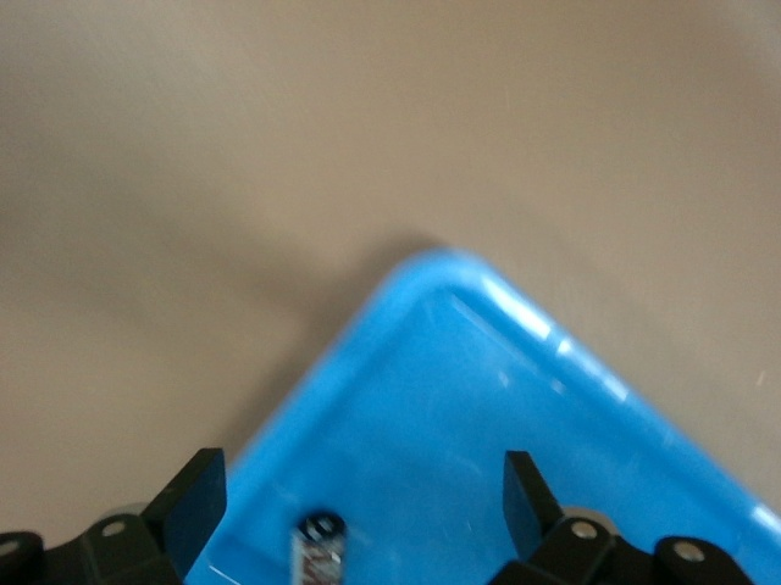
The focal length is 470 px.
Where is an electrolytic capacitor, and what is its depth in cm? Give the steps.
Location: (321, 533)
Opposite edges: (292, 548), (344, 548)
Size in pixels = 344 - 292 = 52 px
Real size ≈ 2.8 cm
Distance = focal length · real size / size in pixels = 470 · 2.8 / 52 = 25.3 cm
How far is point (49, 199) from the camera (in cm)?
23.2
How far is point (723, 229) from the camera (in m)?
0.268
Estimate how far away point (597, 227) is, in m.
0.261
